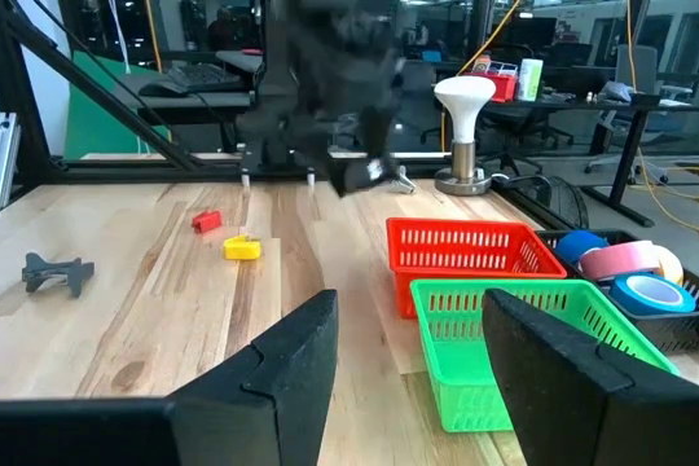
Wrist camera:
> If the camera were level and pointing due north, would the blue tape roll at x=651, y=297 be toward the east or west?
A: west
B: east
B
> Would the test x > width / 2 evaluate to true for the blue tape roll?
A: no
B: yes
B
